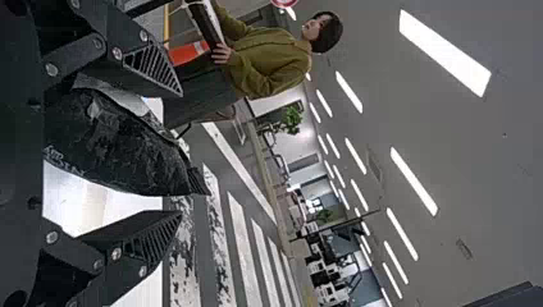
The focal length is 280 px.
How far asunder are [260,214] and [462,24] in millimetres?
4370

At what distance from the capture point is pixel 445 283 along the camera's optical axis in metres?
4.862

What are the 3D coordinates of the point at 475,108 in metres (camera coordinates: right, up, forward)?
(1.810, 0.401, 2.497)

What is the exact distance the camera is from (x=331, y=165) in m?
7.934

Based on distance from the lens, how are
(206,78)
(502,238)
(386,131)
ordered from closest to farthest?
(206,78)
(502,238)
(386,131)

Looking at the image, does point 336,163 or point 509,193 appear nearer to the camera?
point 509,193

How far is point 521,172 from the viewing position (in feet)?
7.367

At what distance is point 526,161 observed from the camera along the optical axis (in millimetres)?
2157

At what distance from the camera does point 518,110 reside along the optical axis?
2.063 meters

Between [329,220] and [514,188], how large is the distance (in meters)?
5.844

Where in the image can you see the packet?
[115,145]

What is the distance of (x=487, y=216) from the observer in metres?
2.950

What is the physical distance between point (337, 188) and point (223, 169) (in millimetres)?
4571

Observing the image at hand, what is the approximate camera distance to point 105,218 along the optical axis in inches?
17.85

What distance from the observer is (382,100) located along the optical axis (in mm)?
4573

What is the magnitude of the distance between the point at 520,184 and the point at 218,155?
347.3 centimetres

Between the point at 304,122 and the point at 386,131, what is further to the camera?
the point at 304,122

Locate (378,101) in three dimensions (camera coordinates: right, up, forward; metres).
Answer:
(1.753, 0.866, 4.745)
